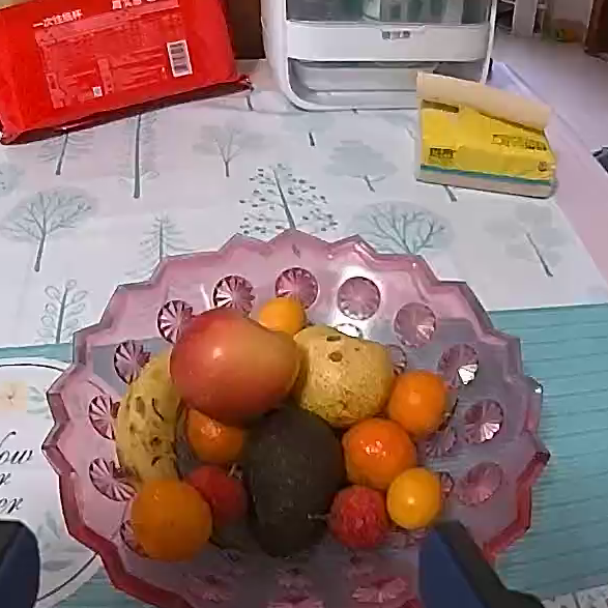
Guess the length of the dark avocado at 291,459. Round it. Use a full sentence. The object referred to as the dark avocado at 291,459 is roughly 3 inches long.
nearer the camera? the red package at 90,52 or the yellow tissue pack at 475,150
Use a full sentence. Between the yellow tissue pack at 475,150 and the red package at 90,52, the nearer to the camera turns out to be the yellow tissue pack.
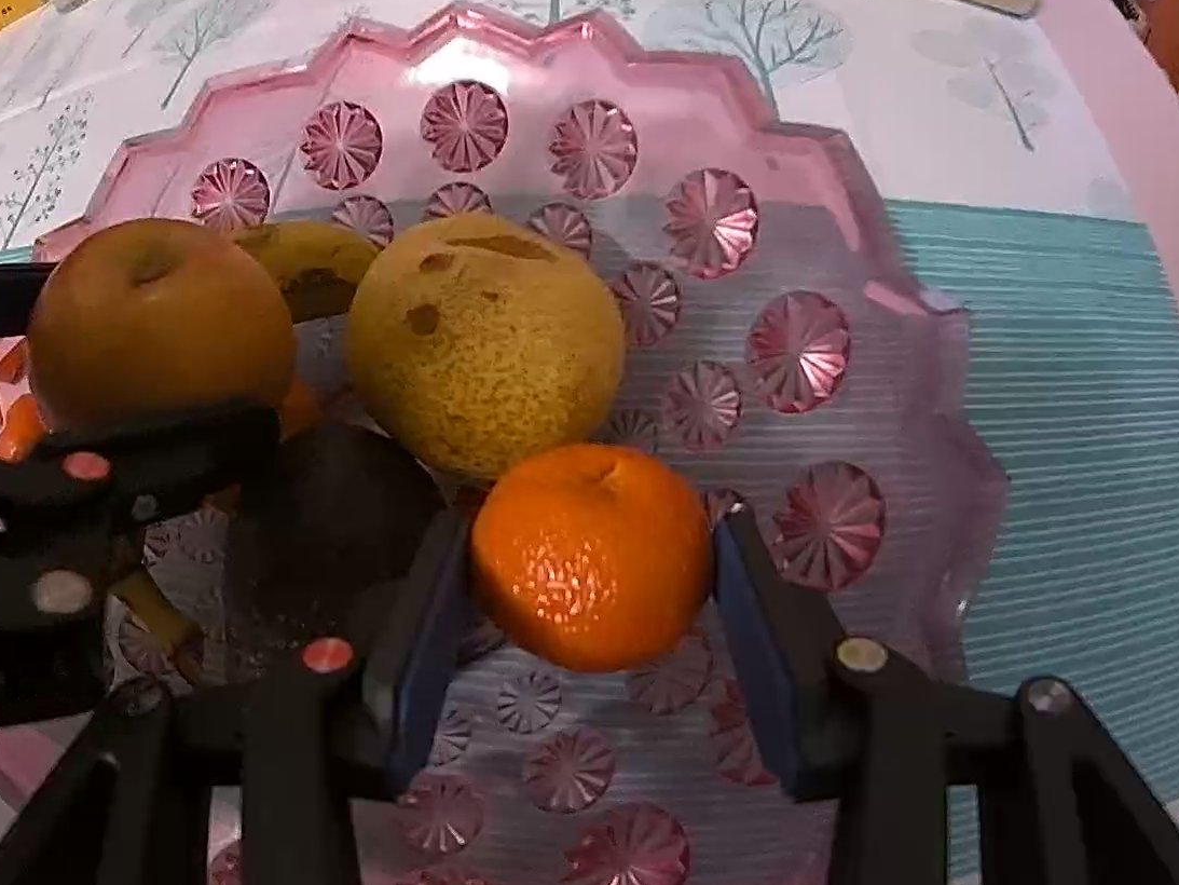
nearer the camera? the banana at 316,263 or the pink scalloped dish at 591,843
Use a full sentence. Between the pink scalloped dish at 591,843 and the banana at 316,263, the nearer to the camera turns out to be the pink scalloped dish.
